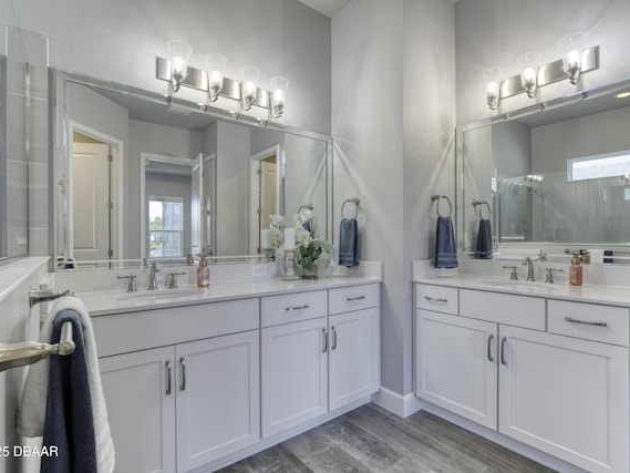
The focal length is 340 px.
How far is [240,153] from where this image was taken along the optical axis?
7.57 feet

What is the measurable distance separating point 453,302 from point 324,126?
167 cm

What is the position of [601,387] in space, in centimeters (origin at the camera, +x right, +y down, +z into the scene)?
(127, 66, 147)

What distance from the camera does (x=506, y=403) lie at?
1789 mm

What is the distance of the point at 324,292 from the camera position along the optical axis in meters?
2.04

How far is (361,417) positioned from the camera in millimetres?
2202

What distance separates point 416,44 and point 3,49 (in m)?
2.20

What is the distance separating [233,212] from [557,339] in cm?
195

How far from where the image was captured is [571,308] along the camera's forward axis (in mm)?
1563

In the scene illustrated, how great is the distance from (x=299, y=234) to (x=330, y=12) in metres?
1.87

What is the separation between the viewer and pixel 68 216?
1.70 metres

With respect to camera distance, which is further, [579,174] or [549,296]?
[579,174]

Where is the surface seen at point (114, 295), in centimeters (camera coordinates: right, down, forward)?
(-99, 29, 170)

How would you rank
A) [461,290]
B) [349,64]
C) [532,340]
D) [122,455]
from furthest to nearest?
[349,64] > [461,290] > [532,340] > [122,455]

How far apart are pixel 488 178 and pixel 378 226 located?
0.89 m

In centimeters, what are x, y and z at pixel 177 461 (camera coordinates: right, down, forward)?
(-60, 98, 150)

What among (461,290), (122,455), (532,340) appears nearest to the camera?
(122,455)

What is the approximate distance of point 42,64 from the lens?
1620mm

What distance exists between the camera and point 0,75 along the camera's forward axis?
1.06 meters

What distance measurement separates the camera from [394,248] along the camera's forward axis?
2274 mm

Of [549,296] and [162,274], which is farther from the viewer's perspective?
[162,274]

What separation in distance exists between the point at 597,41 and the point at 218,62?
7.41 feet
